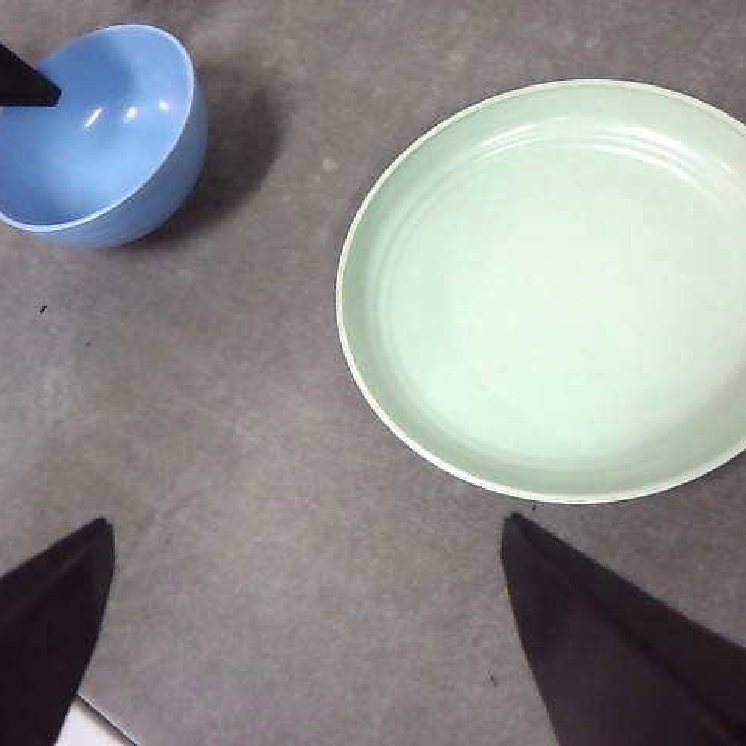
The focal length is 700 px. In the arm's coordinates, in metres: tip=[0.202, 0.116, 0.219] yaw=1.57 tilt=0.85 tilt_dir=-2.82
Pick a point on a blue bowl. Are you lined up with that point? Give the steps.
Blue bowl: pixel (95, 131)
Spot straight below the gripper: (467, 626)
Gap right in the picture ≈ -0.195 m
Gap up in the picture ≈ 0.287 m
Picture right, in the arm's axes = (cos(yaw), sin(yaw)) = (cos(1.57), sin(1.57)) = (0.001, 1.000)
Picture up, in the arm's axes = (-sin(yaw), cos(yaw)) = (-1.000, 0.001)
Move = gap right * picture right + gap up * picture up = -0.195 * (0.001, 1.000) + 0.287 * (-1.000, 0.001) = (-0.287, -0.195) m
New position = tip + move = (0.202, 0.116) + (-0.287, -0.195) = (-0.085, -0.079) m
Length of the move = sqrt((-0.287)^2 + (-0.195)^2) = 0.347 m
Lined up (within 0.02 m)? 0.347 >= 0.02, so no
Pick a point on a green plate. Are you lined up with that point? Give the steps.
Green plate: pixel (568, 286)
Spot straight below the gripper: (467, 626)
Gap right in the picture ≈ 0.059 m
Gap up in the picture ≈ 0.146 m
Picture right, in the arm's axes = (cos(yaw), sin(yaw)) = (cos(1.57), sin(1.57)) = (0.001, 1.000)
Picture up, in the arm's axes = (-sin(yaw), cos(yaw)) = (-1.000, 0.001)
Move = gap right * picture right + gap up * picture up = 0.059 * (0.001, 1.000) + 0.146 * (-1.000, 0.001) = (-0.146, 0.059) m
New position = tip + move = (0.202, 0.116) + (-0.146, 0.059) = (0.056, 0.175) m
Length of the move = sqrt((-0.146)^2 + 0.059^2) = 0.157 m
Lined up (within 0.02 m)? 0.157 >= 0.02, so no
